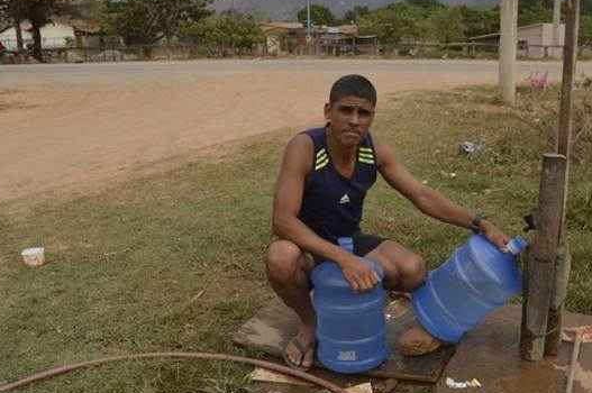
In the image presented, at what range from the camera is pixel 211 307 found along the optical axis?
3.79 metres

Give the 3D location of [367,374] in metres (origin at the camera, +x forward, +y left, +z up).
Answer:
(2.96, -0.34, -0.84)

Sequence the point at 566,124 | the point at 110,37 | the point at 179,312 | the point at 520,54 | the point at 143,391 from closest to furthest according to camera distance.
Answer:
1. the point at 566,124
2. the point at 143,391
3. the point at 179,312
4. the point at 520,54
5. the point at 110,37

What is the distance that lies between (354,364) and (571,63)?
1.62m

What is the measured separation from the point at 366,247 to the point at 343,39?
47.4 m

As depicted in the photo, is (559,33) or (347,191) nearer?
(347,191)

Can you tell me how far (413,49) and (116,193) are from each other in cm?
3038

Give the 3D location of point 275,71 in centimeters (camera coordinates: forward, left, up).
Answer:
(2153, 67, 422)

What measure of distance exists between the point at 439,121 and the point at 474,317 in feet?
22.8

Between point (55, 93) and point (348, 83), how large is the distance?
52.2ft

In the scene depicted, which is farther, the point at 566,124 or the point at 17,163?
the point at 17,163

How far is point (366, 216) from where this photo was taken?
520cm

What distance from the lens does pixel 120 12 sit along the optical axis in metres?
45.6

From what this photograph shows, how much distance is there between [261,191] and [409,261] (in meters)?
3.25

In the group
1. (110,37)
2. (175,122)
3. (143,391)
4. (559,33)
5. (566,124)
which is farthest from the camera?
(110,37)

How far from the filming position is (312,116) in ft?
36.8

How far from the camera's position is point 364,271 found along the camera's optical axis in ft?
8.75

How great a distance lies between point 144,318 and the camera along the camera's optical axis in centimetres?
367

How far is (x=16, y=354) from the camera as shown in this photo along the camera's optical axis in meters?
3.38

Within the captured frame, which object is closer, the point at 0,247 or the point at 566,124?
the point at 566,124

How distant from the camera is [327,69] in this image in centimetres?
2289

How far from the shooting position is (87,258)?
4.65 metres

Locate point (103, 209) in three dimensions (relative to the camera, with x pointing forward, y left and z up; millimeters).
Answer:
(5939, 1761, -120)
